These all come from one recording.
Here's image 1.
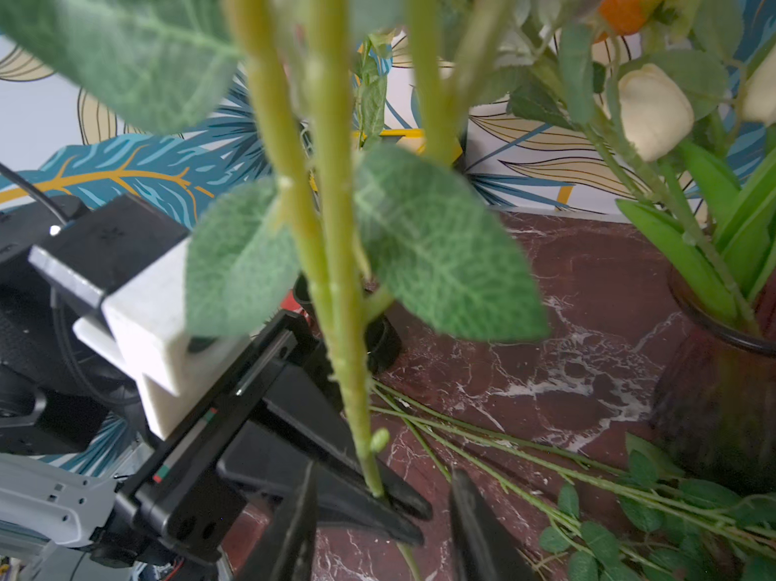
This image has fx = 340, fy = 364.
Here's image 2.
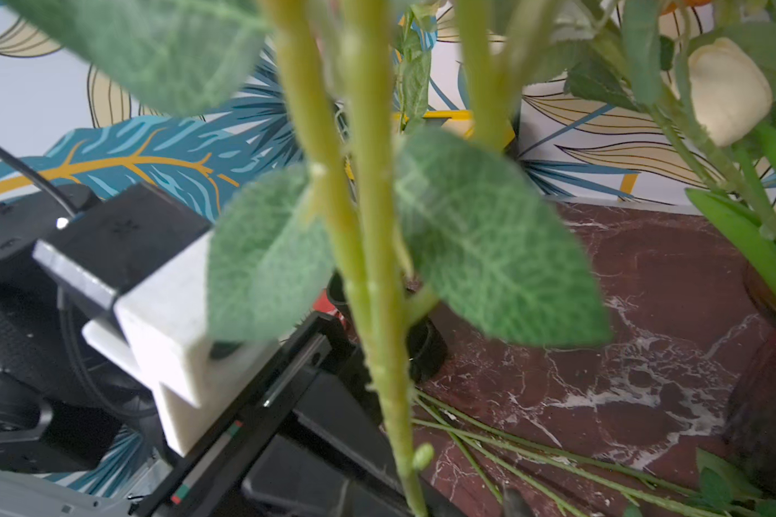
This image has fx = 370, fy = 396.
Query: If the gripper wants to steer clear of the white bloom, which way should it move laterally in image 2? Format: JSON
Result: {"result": "left"}
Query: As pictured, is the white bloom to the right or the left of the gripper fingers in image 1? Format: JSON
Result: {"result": "right"}
